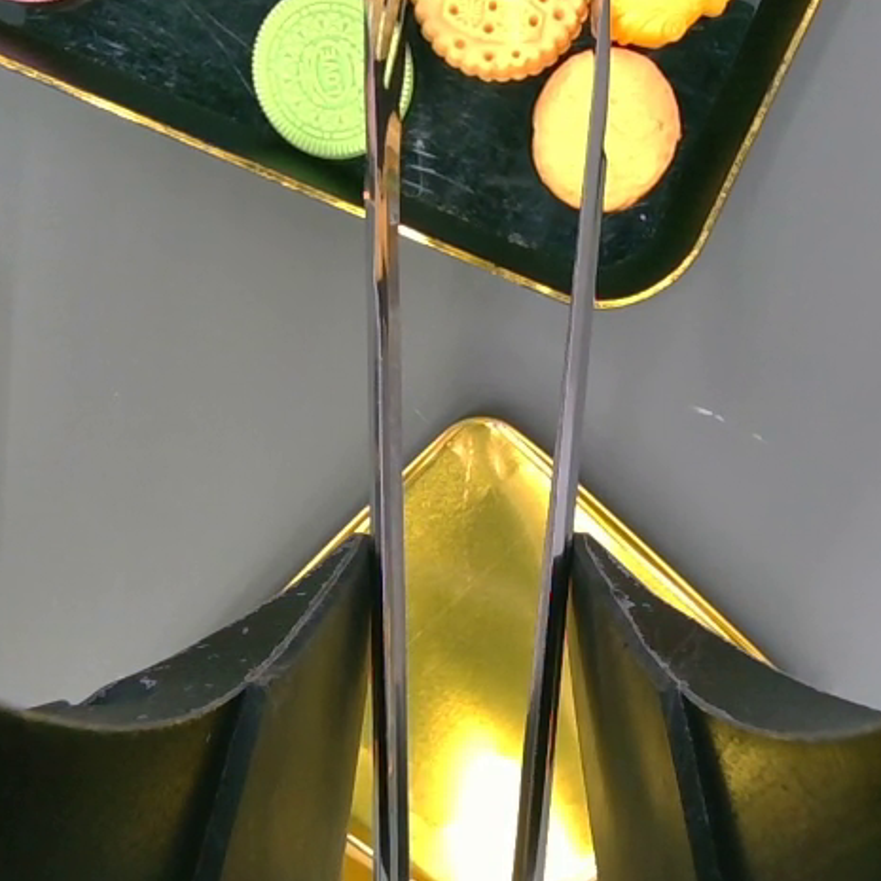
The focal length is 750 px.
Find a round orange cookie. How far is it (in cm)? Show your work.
Position in the image: (495, 33)
Opposite edges: (423, 34), (576, 34)
Apparent size = 576 − 423 = 153 px
True size ≈ 4.2 cm
Depth = focal length × true size / apparent size = 750 × 4.2 / 153 = 20.6 cm
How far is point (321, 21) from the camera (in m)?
0.20
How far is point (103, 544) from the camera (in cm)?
25.7
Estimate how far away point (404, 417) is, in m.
0.24
